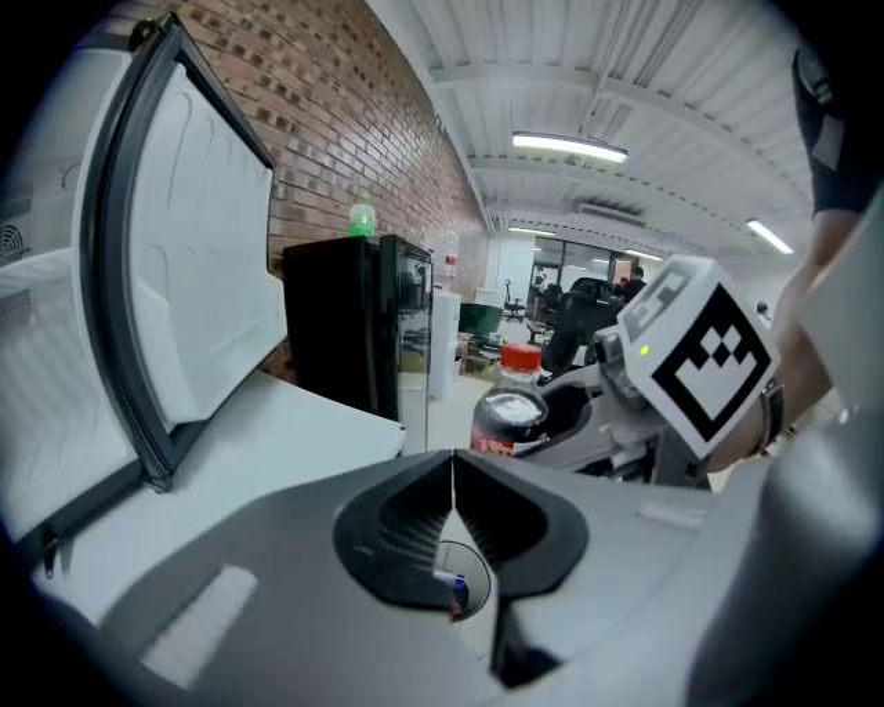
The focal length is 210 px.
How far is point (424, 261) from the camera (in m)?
0.68
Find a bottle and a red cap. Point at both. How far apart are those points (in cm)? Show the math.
Bottle: pixel (511, 413), depth ≈ 13.9 cm
Red cap: pixel (520, 356), depth ≈ 14.6 cm
Gap in the image plane ≈ 4.0 cm
Depth gap = 14.6 − 13.9 = 0.7 cm
Straight-line distance = √(gap in the image plane² + depth gap²) = √(4.0² + 0.7²) = 4.1 cm
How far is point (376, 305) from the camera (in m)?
0.50
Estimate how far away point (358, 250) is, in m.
0.47
